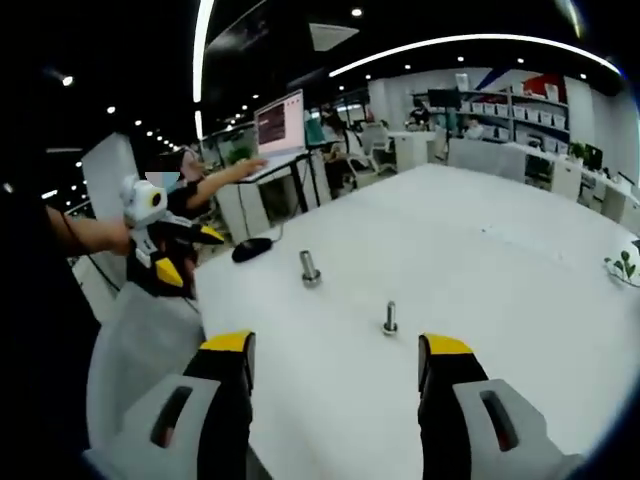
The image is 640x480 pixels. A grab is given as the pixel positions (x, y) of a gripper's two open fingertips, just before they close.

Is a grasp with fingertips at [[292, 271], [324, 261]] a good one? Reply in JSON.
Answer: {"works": true}

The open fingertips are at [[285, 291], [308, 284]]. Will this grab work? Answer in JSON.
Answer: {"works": false, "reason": "misses"}

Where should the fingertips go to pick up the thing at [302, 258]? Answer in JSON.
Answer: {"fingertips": [[298, 270], [318, 263]]}

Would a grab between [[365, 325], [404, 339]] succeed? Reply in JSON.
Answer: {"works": false, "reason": "misses"}

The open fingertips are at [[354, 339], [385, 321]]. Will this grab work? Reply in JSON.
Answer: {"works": false, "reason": "finger_hits_object"}

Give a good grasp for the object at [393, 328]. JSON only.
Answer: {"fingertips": [[381, 308], [399, 330]]}

